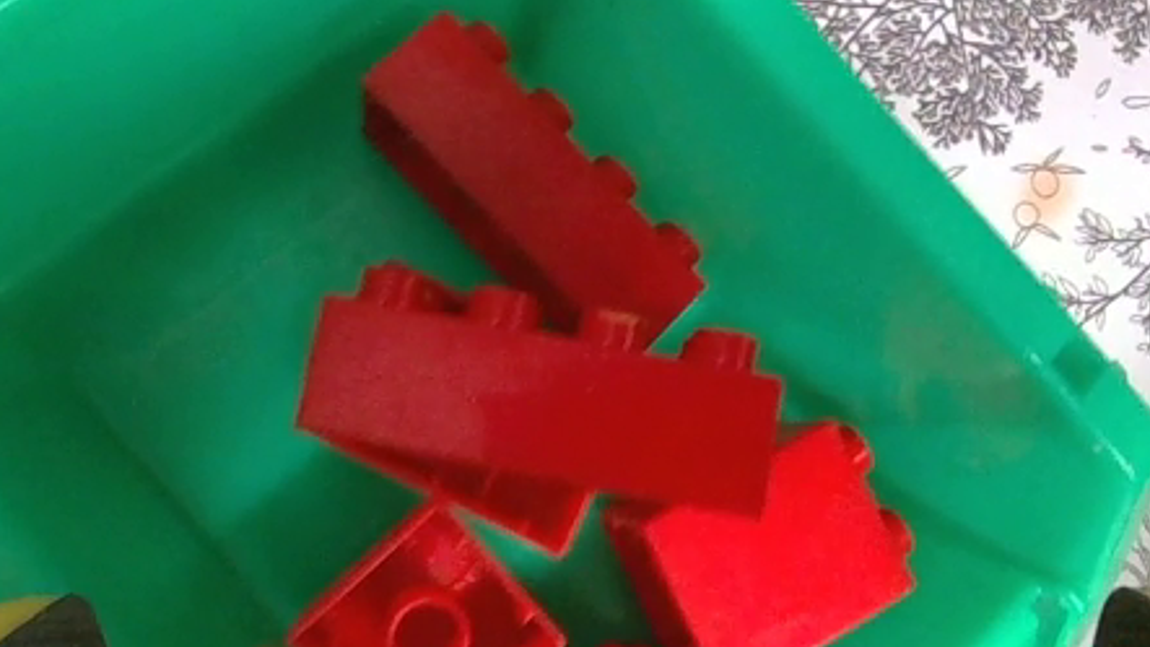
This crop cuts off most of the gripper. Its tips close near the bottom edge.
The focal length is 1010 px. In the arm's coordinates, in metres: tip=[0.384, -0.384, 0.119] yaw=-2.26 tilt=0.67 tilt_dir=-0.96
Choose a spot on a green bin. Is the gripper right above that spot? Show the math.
Green bin: pixel (956, 401)
Where the gripper would land: (501, 568)
Offset right in the image ≈ 0.063 m
Offset up in the image ≈ 0.024 m
Image right, in the arm's axes = (cos(yaw), sin(yaw)) = (cos(-2.26), sin(-2.26)) = (-0.636, -0.772)
Image up, in the arm's axes = (-sin(yaw), cos(yaw)) = (0.772, -0.636)
Move = offset right × image right + offset up × image up = 0.063 × (-0.636, -0.772) + 0.024 × (0.772, -0.636) = (-0.022, -0.064) m
Target = tip + move = (0.384, -0.384) + (-0.022, -0.064) = (0.362, -0.448) m
Length of the move = √((-0.022)² + (-0.064)²) = 0.068 m
Lined up (within 0.02 m)? 0.068 ≥ 0.02, so no
